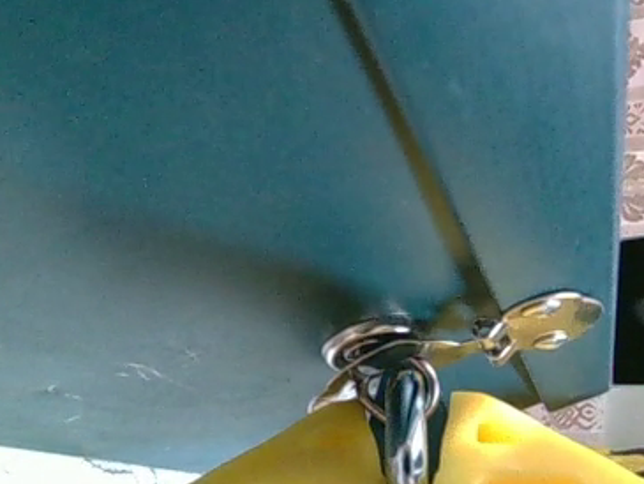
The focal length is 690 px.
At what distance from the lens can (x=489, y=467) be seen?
0.07 meters

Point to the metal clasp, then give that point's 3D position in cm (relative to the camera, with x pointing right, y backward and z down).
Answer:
(535, 324), at (2.7, -8.7, 1.1)

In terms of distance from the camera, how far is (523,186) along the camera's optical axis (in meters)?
0.06

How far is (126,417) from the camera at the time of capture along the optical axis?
0.12 meters

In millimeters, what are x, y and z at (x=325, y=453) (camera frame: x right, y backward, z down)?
(1, -80, 24)

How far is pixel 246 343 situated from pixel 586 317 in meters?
0.04

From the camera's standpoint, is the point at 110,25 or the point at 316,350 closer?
the point at 110,25

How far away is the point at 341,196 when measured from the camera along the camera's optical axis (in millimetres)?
60

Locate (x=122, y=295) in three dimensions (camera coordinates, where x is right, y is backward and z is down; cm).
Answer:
(-2.1, -7.7, 0.6)

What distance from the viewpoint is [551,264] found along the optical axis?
0.07m

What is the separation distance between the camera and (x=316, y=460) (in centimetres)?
7.8

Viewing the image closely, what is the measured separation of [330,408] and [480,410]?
0.02 metres

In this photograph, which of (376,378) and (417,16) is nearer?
(417,16)

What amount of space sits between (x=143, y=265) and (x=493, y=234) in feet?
0.11

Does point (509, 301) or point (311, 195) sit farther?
point (509, 301)

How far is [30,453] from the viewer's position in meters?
0.14

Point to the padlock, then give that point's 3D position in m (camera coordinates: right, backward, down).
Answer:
[401,398], at (0.009, -0.076, 0.017)

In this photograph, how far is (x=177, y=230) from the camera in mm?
65
